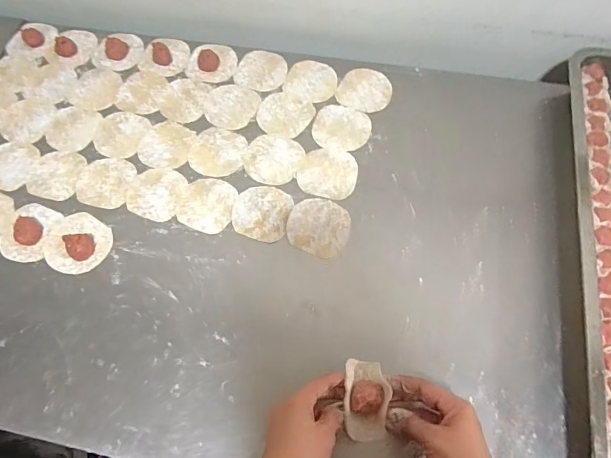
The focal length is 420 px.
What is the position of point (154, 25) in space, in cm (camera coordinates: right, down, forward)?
(-29.1, -39.0, 79.8)

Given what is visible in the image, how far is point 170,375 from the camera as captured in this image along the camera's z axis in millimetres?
474

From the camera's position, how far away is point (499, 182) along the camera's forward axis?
594mm

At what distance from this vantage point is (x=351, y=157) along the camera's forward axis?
59.7 centimetres

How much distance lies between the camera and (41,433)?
1.444ft

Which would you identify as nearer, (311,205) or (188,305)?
(188,305)

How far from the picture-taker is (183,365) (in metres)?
0.479

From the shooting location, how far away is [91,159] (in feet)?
1.940

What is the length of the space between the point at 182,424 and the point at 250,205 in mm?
273

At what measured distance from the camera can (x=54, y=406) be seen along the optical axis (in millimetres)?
454

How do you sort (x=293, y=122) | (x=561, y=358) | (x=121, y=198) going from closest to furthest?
(x=561, y=358) → (x=121, y=198) → (x=293, y=122)

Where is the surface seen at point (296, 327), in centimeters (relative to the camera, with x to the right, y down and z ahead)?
(-1.2, 11.5, 49.9)

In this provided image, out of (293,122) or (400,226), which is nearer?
(400,226)

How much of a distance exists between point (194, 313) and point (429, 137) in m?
0.405

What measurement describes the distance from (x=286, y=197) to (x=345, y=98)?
0.191 metres

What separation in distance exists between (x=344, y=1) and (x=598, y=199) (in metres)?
0.444

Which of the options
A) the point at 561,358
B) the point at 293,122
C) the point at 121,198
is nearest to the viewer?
the point at 561,358

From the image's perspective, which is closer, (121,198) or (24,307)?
(24,307)

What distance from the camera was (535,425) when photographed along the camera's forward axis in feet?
1.508

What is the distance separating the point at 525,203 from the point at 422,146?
0.153 m

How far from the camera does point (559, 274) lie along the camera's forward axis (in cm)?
53.4

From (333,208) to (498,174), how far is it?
0.236m

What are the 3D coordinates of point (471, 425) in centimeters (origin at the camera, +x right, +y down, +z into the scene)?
(14.9, 17.7, 39.4)
